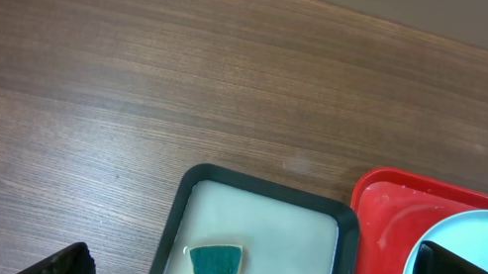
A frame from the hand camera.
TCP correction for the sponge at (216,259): 1.4 inches left; 6.3 inches down.
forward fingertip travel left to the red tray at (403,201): 9.5 inches.
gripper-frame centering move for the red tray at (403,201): 6.9 inches right; 6.0 inches down.
